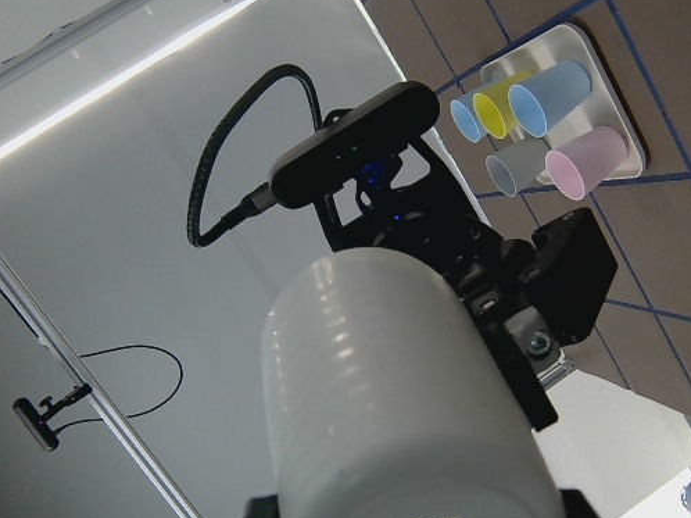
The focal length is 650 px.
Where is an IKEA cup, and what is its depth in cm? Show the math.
Position in the image: (582, 163)
Edges: (577, 138), (600, 183)
Apparent span = sqrt((600 - 577)^2 + (183 - 138)^2) = 51 px
Physical span ≈ 6.5 cm
Depth = focal length * physical span / apparent span = 650 * 6.5 / 51 = 82.8 cm
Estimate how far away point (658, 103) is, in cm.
74.5
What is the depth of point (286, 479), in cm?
13.2
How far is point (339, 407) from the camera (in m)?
0.132
